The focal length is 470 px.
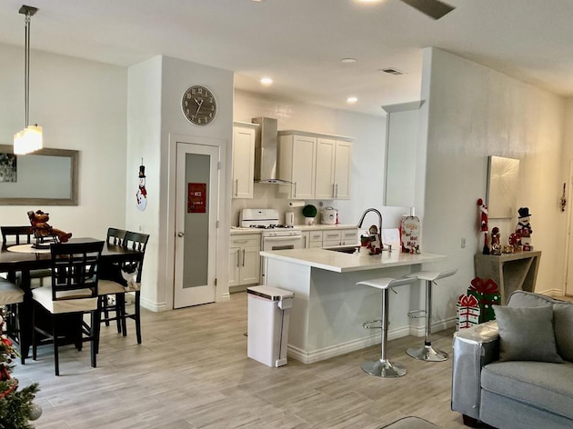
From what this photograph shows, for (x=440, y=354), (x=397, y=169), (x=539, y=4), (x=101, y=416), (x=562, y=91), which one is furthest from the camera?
(x=562, y=91)

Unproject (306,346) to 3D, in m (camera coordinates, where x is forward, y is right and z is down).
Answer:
(3.93, 0.16, 1.10)

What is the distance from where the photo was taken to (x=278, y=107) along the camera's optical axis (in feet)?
24.6

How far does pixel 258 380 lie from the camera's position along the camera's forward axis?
11.6ft

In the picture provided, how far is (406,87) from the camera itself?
649 cm

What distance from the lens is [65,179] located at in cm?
537

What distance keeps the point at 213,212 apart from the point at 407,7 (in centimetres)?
323

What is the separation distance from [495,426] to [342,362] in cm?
140

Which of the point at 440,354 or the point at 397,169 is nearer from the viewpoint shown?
the point at 440,354

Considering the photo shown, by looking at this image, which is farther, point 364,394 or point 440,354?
point 440,354

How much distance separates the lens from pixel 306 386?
136 inches

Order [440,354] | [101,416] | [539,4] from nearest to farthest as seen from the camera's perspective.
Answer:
[101,416]
[539,4]
[440,354]

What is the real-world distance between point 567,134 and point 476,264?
3019mm

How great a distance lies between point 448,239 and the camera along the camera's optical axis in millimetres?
5066

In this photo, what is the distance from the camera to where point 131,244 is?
548 cm

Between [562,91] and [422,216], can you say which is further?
[562,91]

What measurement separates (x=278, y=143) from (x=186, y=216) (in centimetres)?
234

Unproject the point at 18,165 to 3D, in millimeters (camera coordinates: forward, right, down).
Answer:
(5045, -2856, -519)

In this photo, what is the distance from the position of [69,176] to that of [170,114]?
1.37m

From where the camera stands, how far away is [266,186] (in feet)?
24.1

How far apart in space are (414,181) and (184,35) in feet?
8.77

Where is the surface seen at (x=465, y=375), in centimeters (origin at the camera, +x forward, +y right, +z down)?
(292, 110, 100)

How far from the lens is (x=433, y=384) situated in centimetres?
357
